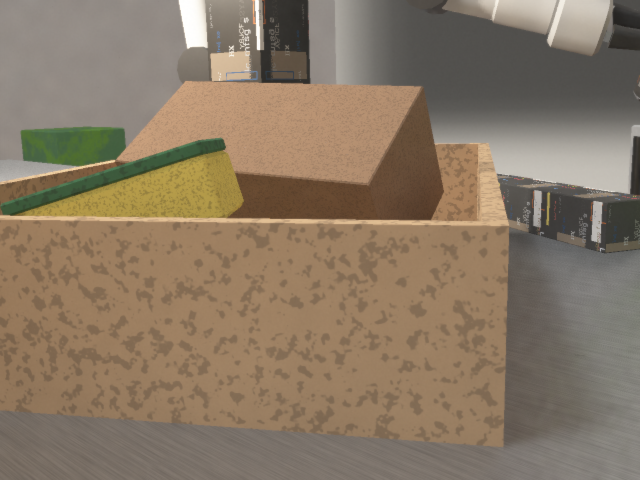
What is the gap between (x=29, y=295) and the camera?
0.269 meters

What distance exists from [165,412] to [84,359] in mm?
36

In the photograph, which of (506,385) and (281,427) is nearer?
(281,427)

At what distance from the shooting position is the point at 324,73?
5685 millimetres

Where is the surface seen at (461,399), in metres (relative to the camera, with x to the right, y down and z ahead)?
(0.047, 0.053, 0.243)

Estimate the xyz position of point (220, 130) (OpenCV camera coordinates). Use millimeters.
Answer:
(-61, -67, 447)

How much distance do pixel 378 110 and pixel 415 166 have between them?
0.040 meters

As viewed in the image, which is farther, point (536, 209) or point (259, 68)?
point (259, 68)

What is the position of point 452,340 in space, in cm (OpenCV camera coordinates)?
(4.4, 3.3, 24.0)

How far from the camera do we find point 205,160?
0.292m

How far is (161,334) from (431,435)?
0.332ft

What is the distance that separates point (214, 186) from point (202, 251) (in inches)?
1.94

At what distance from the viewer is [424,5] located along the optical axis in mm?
752

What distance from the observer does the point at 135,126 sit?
414.8cm

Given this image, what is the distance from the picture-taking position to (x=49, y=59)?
364.6 cm

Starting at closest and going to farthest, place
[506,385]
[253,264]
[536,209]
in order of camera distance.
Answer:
[253,264]
[506,385]
[536,209]

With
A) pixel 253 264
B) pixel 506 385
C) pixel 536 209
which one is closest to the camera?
pixel 253 264

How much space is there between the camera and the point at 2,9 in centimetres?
341.5

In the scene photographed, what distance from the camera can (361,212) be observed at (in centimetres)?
39.1

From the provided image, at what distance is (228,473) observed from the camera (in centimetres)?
23.1

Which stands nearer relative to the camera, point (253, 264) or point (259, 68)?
point (253, 264)

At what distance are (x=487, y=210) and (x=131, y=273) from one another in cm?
12.8

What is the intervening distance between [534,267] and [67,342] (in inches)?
12.71
